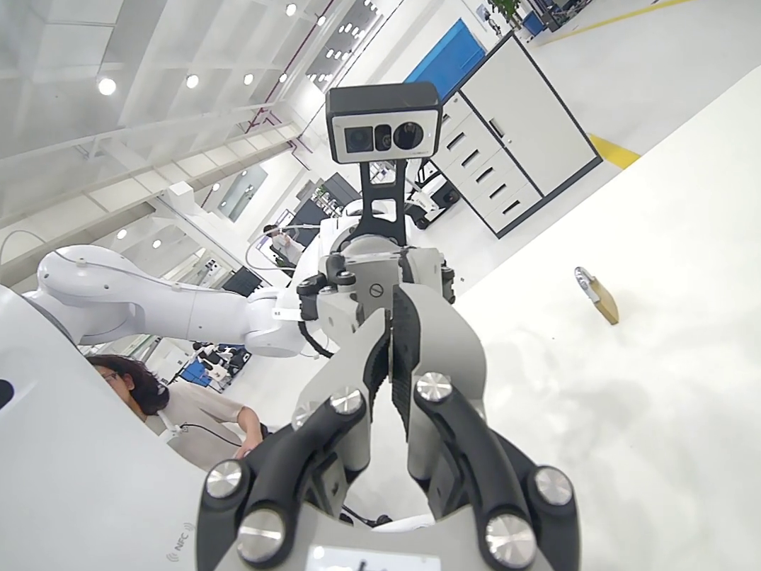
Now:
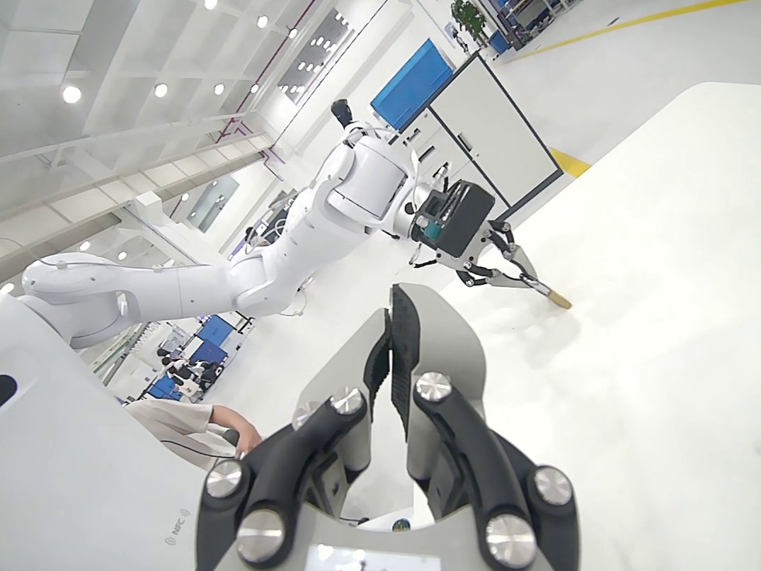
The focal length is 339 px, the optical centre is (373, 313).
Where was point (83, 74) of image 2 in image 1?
[118, 66]
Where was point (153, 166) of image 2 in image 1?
[186, 157]
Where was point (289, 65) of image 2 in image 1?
[318, 53]
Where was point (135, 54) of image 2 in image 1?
[166, 46]
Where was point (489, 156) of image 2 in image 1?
[522, 143]
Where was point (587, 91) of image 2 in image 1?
[631, 73]
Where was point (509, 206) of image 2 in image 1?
[542, 196]
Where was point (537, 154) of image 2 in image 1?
[575, 140]
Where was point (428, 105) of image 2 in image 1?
[458, 90]
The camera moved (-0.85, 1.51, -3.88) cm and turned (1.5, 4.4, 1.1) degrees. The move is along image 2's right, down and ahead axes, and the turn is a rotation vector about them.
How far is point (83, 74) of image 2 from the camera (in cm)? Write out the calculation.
In image 1: (118, 66)
Lens distortion: too large to triangulate
Estimated depth ≈ 329.0 cm
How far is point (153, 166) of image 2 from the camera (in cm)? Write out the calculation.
In image 1: (186, 157)
Lens distortion: too large to triangulate
Estimated depth ≈ 529.9 cm
